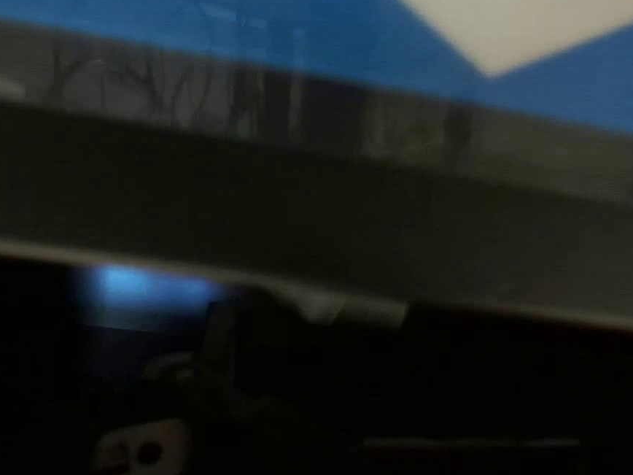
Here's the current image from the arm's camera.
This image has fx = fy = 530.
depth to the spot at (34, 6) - 2.0 inches.
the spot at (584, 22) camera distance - 2.5 inches.
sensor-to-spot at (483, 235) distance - 2.5 inches.
